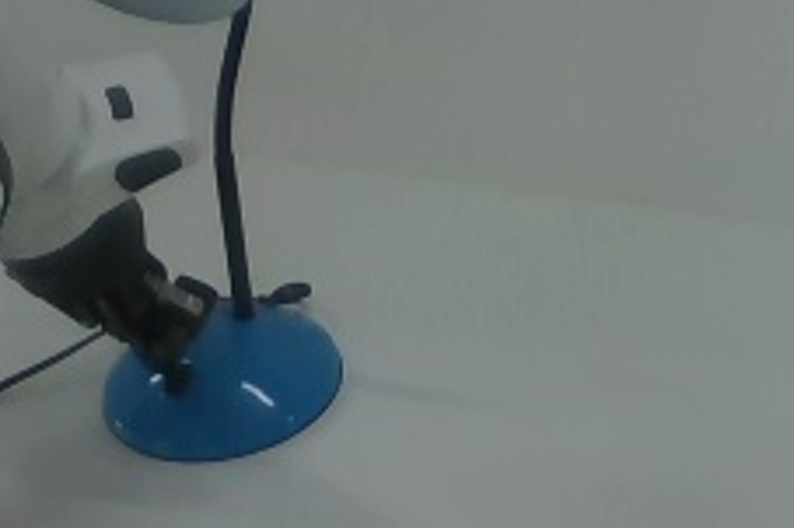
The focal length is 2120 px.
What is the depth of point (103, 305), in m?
1.102
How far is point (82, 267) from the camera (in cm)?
105.1
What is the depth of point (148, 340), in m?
1.147
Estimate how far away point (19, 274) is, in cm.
106.1
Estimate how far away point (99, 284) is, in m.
1.067
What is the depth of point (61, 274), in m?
1.050
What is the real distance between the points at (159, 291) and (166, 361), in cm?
9.6
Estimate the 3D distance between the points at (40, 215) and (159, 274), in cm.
11.0
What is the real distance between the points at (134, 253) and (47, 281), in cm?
4.7
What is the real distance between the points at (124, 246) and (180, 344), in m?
0.083
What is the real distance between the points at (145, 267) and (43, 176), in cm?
11.1
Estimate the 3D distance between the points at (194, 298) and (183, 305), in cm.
0.7
